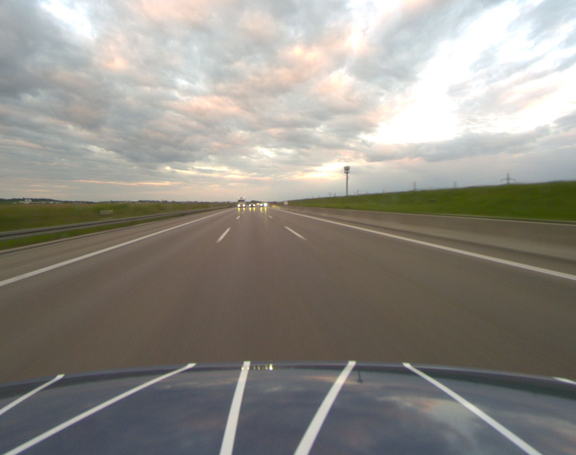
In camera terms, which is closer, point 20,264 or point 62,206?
point 20,264

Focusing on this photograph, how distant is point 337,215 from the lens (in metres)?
26.3

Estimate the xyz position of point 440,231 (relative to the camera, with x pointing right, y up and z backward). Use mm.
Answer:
(5543, -89, -12520)

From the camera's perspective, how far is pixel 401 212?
52.4 feet

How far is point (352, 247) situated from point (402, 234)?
177 inches

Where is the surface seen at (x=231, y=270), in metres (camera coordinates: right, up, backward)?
(-1.49, -1.05, -7.77)

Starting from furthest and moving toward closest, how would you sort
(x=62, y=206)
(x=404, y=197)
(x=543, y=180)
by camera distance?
(x=404, y=197)
(x=543, y=180)
(x=62, y=206)

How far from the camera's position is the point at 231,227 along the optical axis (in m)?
20.4

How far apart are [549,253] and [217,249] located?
29.6 ft

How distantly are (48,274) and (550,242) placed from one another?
1234 centimetres

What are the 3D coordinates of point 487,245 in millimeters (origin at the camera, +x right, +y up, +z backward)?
(5720, -488, -10082)

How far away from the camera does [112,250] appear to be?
437 inches

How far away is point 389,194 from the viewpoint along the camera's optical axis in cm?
7574

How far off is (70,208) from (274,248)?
17188 mm

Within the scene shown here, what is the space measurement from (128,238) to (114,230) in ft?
16.0

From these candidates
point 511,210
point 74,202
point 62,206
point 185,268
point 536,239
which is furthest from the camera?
point 511,210

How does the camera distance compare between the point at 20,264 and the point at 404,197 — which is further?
the point at 404,197

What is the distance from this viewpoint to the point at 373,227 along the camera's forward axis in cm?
1830

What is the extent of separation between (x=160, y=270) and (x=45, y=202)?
15.2 metres

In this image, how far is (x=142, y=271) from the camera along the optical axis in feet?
25.0

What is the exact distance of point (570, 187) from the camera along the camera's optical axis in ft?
116

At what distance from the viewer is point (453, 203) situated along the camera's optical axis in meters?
48.8

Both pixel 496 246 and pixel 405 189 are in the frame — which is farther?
pixel 405 189
